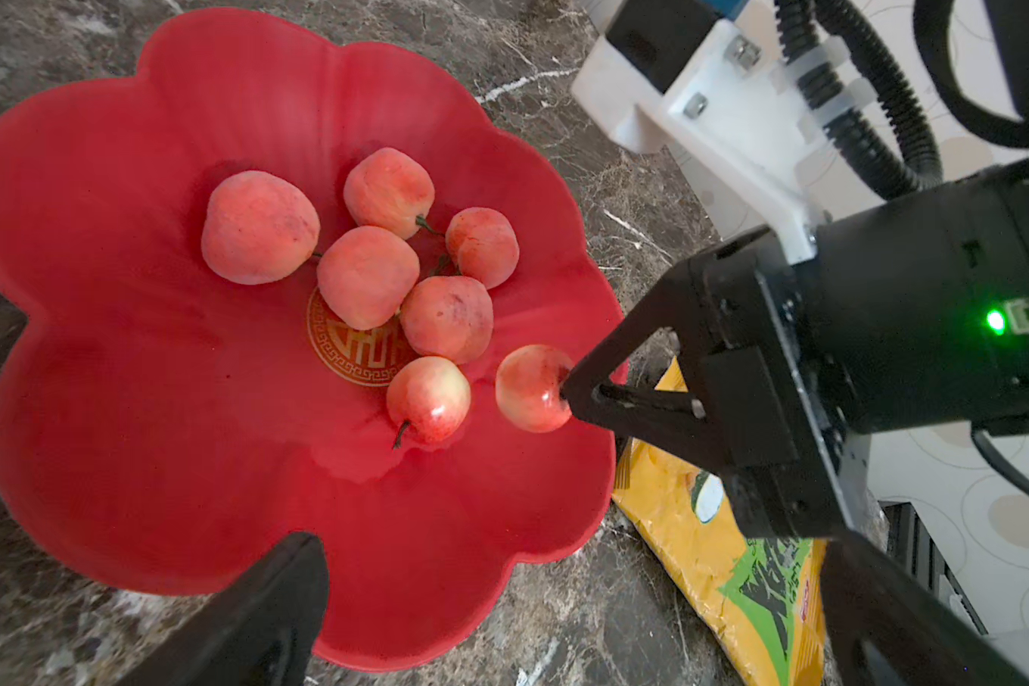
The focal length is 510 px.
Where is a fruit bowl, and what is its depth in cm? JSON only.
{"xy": [126, 328], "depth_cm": 16.5}
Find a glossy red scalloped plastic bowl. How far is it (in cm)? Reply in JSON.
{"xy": [112, 149], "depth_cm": 17.1}
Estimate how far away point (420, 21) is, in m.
0.378
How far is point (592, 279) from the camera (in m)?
0.300
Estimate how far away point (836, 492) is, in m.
0.112
